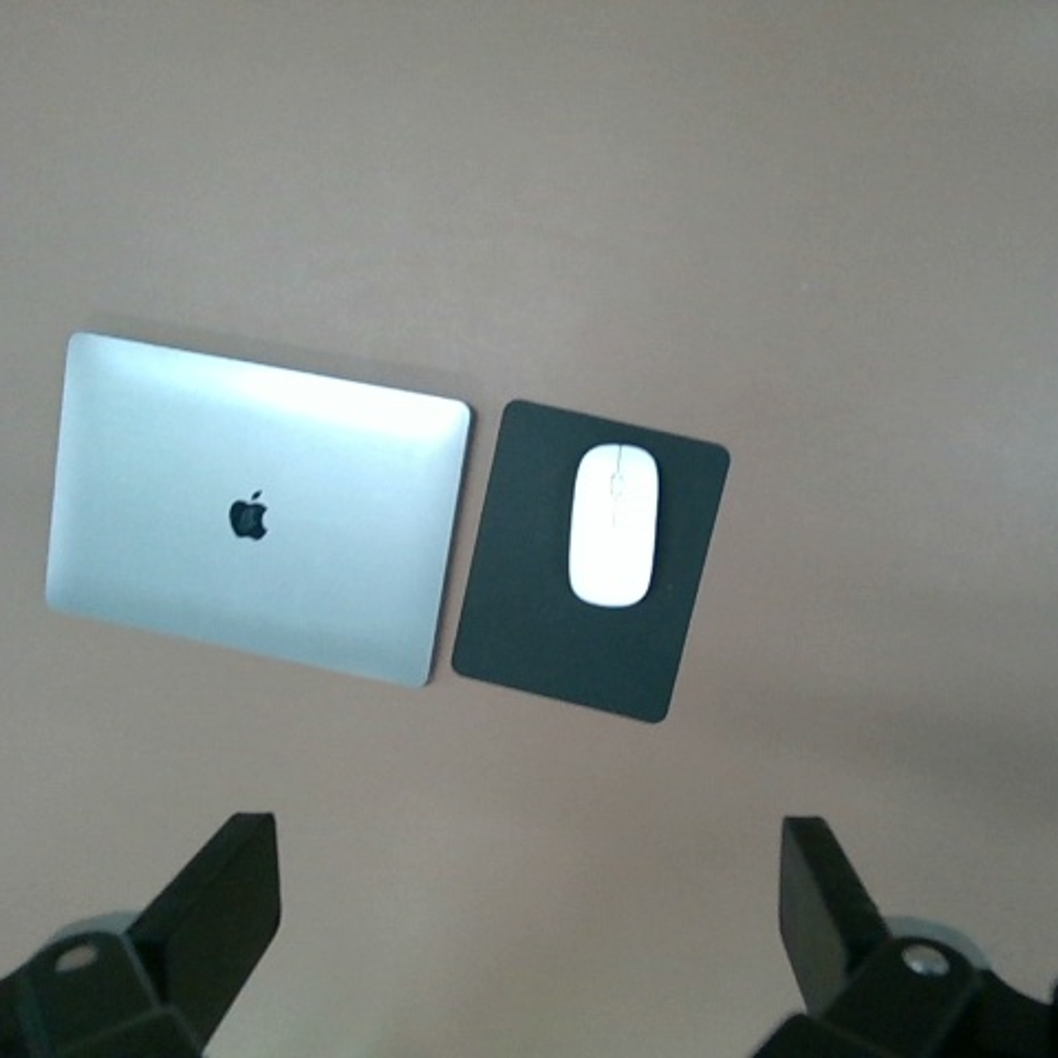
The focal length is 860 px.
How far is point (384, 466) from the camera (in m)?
0.61
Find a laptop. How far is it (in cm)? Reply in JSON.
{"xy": [258, 508], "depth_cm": 62.3}
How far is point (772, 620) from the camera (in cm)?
61.3
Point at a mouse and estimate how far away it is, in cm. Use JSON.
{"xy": [616, 479], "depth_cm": 58.8}
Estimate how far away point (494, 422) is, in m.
0.61
